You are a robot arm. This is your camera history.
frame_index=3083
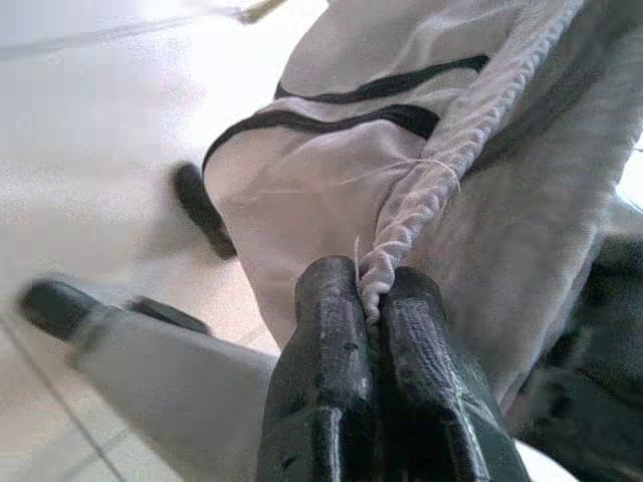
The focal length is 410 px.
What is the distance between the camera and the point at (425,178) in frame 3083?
0.091 m
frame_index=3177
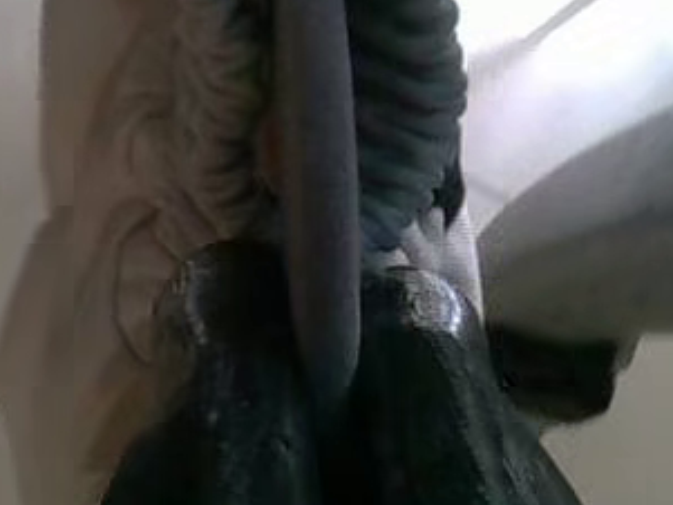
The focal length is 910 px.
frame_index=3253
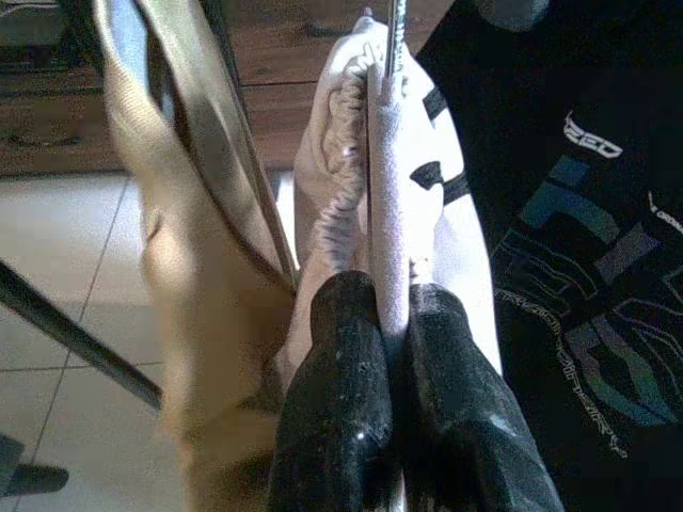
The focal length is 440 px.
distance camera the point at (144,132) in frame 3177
0.110 m
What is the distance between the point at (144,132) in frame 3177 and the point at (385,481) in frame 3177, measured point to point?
0.060 m
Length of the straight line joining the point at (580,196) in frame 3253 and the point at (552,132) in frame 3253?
0.046 m
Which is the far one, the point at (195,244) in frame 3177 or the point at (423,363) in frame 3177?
the point at (195,244) in frame 3177
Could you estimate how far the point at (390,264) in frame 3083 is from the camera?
0.080 m
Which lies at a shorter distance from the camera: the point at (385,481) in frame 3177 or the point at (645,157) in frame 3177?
the point at (385,481) in frame 3177
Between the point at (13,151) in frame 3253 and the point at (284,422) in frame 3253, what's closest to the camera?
the point at (284,422) in frame 3253
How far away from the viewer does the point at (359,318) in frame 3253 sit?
0.071 m
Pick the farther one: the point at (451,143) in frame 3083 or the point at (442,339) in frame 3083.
the point at (451,143) in frame 3083
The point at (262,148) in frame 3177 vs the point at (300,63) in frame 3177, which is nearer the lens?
the point at (300,63) in frame 3177
